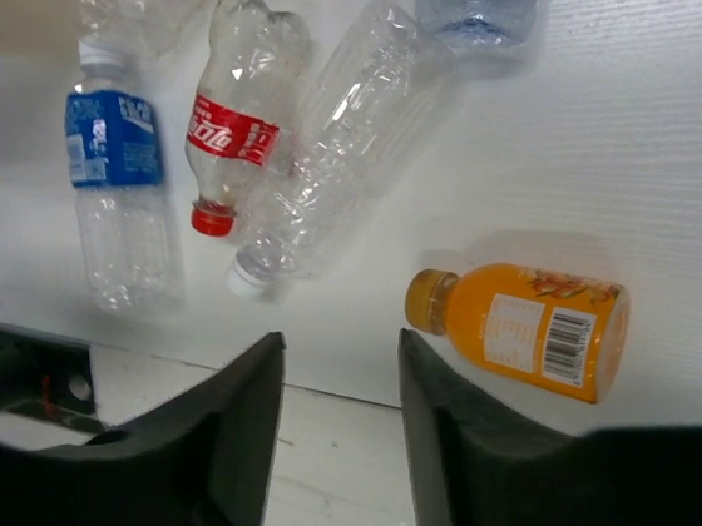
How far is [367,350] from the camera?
0.36 metres

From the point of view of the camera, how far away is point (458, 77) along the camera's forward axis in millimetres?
301

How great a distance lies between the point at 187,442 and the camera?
2.76 inches

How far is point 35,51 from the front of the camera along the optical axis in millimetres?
457

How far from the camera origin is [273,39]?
12.07 inches

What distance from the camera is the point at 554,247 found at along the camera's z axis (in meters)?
0.29

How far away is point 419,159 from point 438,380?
0.785 ft

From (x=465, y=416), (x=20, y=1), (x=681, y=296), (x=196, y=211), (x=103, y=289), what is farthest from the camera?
(x=20, y=1)

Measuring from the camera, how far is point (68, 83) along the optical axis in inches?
17.64

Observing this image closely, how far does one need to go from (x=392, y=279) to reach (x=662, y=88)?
191mm

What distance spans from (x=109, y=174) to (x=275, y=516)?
324 millimetres

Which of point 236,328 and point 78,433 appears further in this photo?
point 78,433

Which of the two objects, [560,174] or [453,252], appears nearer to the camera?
[560,174]

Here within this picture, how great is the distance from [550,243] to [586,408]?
10.7 cm

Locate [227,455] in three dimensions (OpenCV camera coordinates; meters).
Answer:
(-0.020, 0.032, 0.081)

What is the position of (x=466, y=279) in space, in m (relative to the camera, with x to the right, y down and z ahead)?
(0.065, 0.010, 0.279)

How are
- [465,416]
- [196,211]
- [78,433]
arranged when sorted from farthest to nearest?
1. [78,433]
2. [196,211]
3. [465,416]

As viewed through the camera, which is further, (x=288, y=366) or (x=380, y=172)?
(x=288, y=366)

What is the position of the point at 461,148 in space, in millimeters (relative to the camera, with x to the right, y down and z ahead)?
(69, -71, 307)

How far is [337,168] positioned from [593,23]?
0.544 ft

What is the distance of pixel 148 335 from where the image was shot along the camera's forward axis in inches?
18.36

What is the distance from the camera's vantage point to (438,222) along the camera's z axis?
12.72 inches

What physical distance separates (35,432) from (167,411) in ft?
2.11
